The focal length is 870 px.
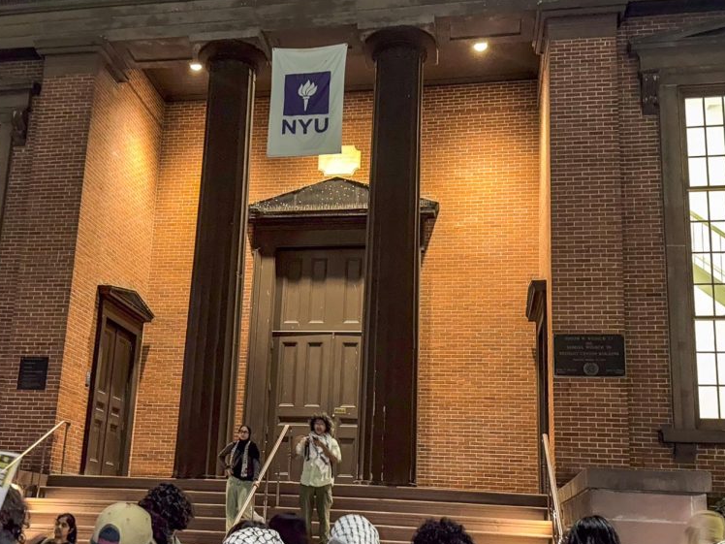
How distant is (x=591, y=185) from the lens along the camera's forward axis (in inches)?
491

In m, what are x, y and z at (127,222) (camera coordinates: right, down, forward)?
(-4.29, -0.90, 15.69)

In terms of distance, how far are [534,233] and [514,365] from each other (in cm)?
244

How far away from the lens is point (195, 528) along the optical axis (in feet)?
34.5

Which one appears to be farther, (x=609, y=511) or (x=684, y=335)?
(x=684, y=335)

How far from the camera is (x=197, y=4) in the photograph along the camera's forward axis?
47.6ft

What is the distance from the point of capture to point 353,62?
16.0 m

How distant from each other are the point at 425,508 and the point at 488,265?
6042mm

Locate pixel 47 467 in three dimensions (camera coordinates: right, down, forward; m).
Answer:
(-4.68, 2.90, 12.52)

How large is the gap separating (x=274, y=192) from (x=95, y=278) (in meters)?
4.20

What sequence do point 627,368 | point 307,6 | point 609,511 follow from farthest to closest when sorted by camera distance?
point 307,6, point 627,368, point 609,511

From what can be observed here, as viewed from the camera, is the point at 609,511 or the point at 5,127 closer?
the point at 609,511

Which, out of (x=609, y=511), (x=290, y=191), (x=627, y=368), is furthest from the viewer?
(x=290, y=191)

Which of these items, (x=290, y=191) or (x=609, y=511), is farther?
(x=290, y=191)

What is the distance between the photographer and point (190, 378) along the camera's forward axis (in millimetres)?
13058

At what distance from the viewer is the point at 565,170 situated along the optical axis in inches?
496

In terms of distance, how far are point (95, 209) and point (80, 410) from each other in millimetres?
3301

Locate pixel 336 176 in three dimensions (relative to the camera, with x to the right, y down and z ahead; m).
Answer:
(-0.50, -1.79, 16.54)

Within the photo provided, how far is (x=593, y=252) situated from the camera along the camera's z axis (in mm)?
12200

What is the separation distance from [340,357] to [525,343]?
3.31 meters

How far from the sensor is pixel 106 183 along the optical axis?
48.1ft

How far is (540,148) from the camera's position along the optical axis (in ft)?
51.3

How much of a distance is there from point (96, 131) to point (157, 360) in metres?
4.51
